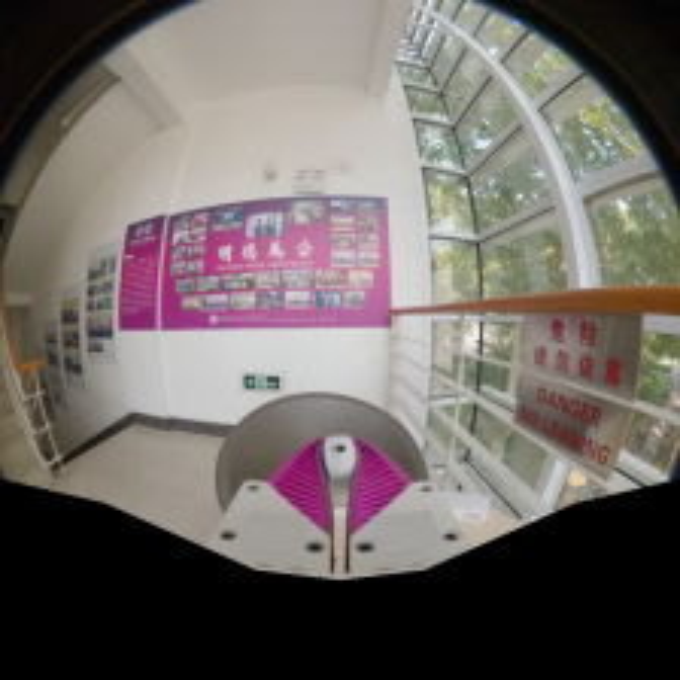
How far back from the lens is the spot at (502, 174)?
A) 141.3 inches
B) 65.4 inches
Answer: B)
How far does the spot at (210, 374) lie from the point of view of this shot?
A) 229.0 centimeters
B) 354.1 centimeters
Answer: A)
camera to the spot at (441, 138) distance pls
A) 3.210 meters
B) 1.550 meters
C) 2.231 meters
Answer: C)
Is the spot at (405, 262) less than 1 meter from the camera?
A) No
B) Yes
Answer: A)
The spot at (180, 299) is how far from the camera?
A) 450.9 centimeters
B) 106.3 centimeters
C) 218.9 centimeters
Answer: C)
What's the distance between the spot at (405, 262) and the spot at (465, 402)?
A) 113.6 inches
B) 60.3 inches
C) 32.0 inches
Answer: B)
